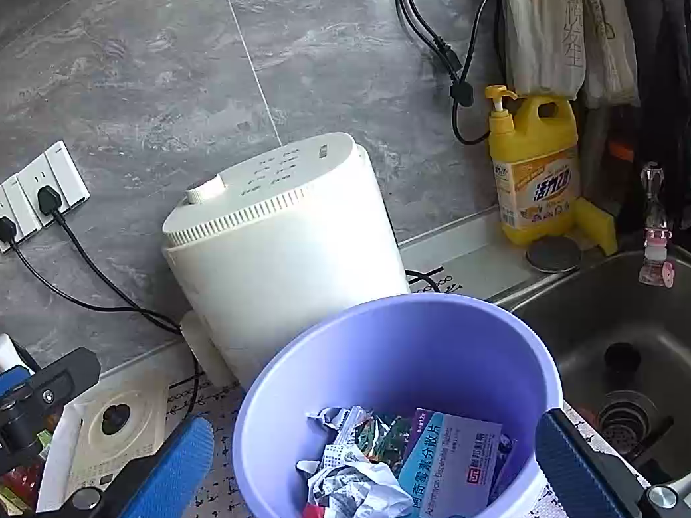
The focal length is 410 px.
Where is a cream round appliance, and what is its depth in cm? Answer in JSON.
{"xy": [285, 241], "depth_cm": 30.0}
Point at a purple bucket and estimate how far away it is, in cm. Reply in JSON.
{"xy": [458, 355], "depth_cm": 29.6}
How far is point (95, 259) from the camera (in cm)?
46.8
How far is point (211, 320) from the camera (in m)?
0.346
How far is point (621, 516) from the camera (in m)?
0.062
